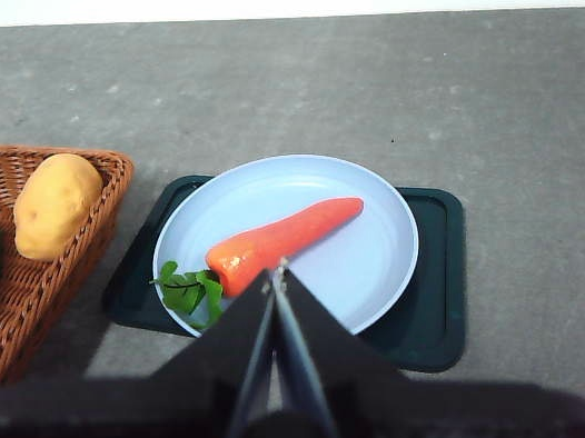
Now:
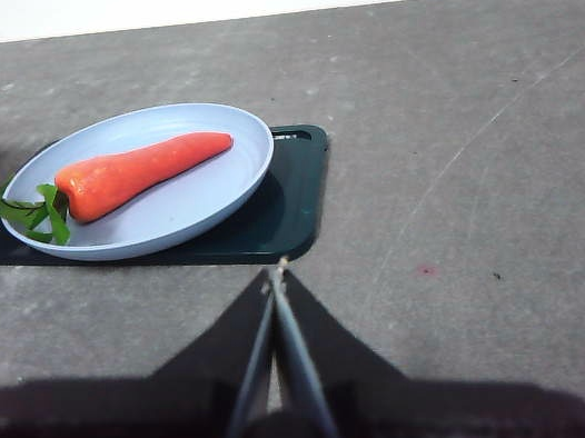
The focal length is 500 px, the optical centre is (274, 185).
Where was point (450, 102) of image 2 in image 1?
out of view
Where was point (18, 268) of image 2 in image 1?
[170, 337]
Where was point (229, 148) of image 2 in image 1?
[362, 214]
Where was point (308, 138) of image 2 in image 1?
[442, 207]
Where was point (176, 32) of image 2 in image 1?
[274, 30]
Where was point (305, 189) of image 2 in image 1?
[448, 280]
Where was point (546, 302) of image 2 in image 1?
out of view
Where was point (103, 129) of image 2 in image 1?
[232, 178]
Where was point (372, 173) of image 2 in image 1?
[515, 264]
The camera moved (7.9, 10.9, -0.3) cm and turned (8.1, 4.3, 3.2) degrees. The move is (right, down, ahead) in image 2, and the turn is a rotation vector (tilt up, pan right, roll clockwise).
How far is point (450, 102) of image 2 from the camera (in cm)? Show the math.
In image 1: out of view, so can't triangulate
Depth by eye ≈ 43.7 cm
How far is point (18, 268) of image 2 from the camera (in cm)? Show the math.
In image 1: (170, 337)
Lens distortion: small
With the camera's turn undone = (170, 337) rotated by (-8.1, -4.3, -3.2) degrees = (134, 429)
Disparity in y = 429 - 268 = 161 px
Pixels from centre = 429 - 185 = 244 px
Depth = (focal length × move down - pixels from centre × move ahead) / disparity = (500 × 10.9 - 244 × (-0.3)) / 161 = (5450 - (-73.2)) / 161 = 5523.2 / 161 = 34.3 cm
